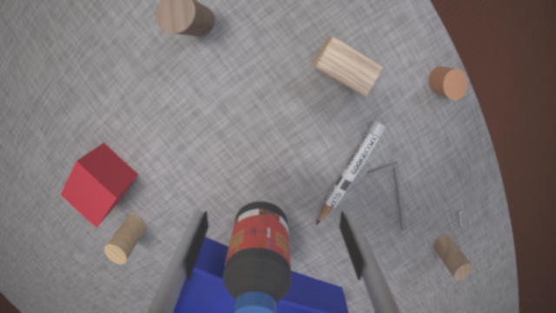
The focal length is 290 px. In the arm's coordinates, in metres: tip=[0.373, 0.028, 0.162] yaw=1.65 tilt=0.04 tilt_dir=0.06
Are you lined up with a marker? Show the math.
Marker: pixel (352, 168)
Where the gripper would land: (274, 139)
Offset right in the picture ≈ 0.070 m
Offset up in the picture ≈ -0.024 m
Picture right, in the arm's axes = (cos(yaw), sin(yaw)) = (cos(1.65), sin(1.65)) = (-0.079, 0.997)
Picture up, in the arm's axes = (-sin(yaw), cos(yaw)) = (-0.997, -0.079)
Move = offset right × picture right + offset up × picture up = 0.070 × (-0.079, 0.997) + (-0.024) × (-0.997, -0.079) = (0.018, 0.072) m
Target = tip + move = (0.373, 0.028) + (0.018, 0.072) = (0.391, 0.100) m
Length of the move = √(0.018² + 0.072²) = 0.074 m
Lined up (within 0.02 m)? 0.074 ≥ 0.02, so no
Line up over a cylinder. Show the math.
Cylinder: pixel (184, 17)
Where the gripper would land: (274, 139)
Offset right in the picture ≈ -0.057 m
Offset up in the picture ≈ 0.101 m
Picture right, in the arm's axes = (cos(yaw), sin(yaw)) = (cos(1.65), sin(1.65)) = (-0.079, 0.997)
Picture up, in the arm's axes = (-sin(yaw), cos(yaw)) = (-0.997, -0.079)
Move = offset right × picture right + offset up × picture up = -0.057 × (-0.079, 0.997) + 0.101 × (-0.997, -0.079) = (-0.096, -0.065) m
Target = tip + move = (0.373, 0.028) + (-0.096, -0.065) = (0.277, -0.037) m
Length of the move = √((-0.096)² + (-0.065)²) = 0.116 m
Lined up to begin with (within 0.02 m)? 0.116 ≥ 0.02, so no
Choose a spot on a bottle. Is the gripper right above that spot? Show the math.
Bottle: pixel (258, 258)
Where the gripper would land: (274, 139)
Offset right in the picture ≈ -0.012 m
Offset up in the picture ≈ -0.064 m
Picture right, in the arm's axes = (cos(yaw), sin(yaw)) = (cos(1.65), sin(1.65)) = (-0.079, 0.997)
Picture up, in the arm's axes = (-sin(yaw), cos(yaw)) = (-0.997, -0.079)
Move = offset right × picture right + offset up × picture up = -0.012 × (-0.079, 0.997) + (-0.064) × (-0.997, -0.079) = (0.065, -0.007) m
Target = tip + move = (0.373, 0.028) + (0.065, -0.007) = (0.438, 0.021) m
Length of the move = √(0.065² + (-0.007)²) = 0.065 m
Lined up (within 0.02 m)? 0.065 ≥ 0.02, so no
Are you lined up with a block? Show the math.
Block: pixel (347, 65)
Where the gripper would land: (274, 139)
Offset right in the picture ≈ 0.054 m
Offset up in the picture ≈ 0.068 m
Picture right, in the arm's axes = (cos(yaw), sin(yaw)) = (cos(1.65), sin(1.65)) = (-0.079, 0.997)
Picture up, in the arm's axes = (-sin(yaw), cos(yaw)) = (-0.997, -0.079)
Move = offset right × picture right + offset up × picture up = 0.054 × (-0.079, 0.997) + 0.068 × (-0.997, -0.079) = (-0.072, 0.048) m
Target = tip + move = (0.373, 0.028) + (-0.072, 0.048) = (0.301, 0.076) m
Length of the move = √((-0.072)² + 0.048²) = 0.087 m
Lined up (within 0.02 m)? 0.087 ≥ 0.02, so no
